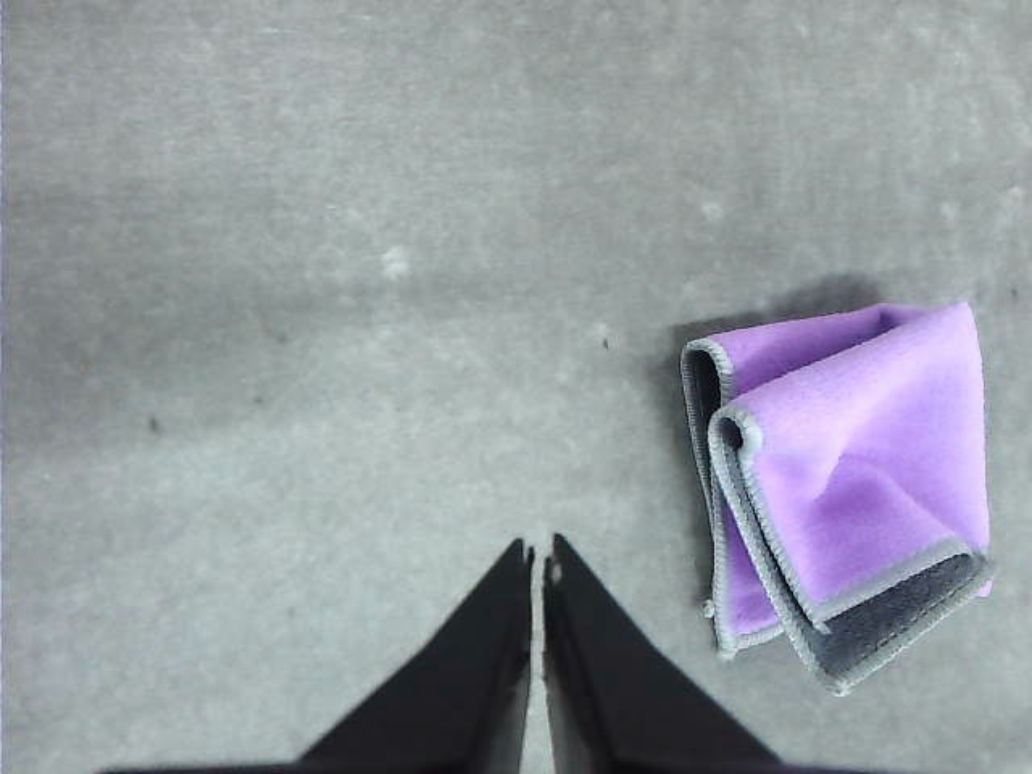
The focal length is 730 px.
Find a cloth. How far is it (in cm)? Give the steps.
Location: (836, 426)
Edges: (825, 316), (870, 673)
Size in pixels = sqrt((870 - 825)^2 + (673 - 316)^2) = 360 px
True size: about 13.2 cm
Depth = focal length * true size / size in pixels = 730 * 13.2 / 360 = 26.8 cm
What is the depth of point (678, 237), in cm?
28.3
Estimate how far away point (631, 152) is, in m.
0.276
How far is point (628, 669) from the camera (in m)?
0.084
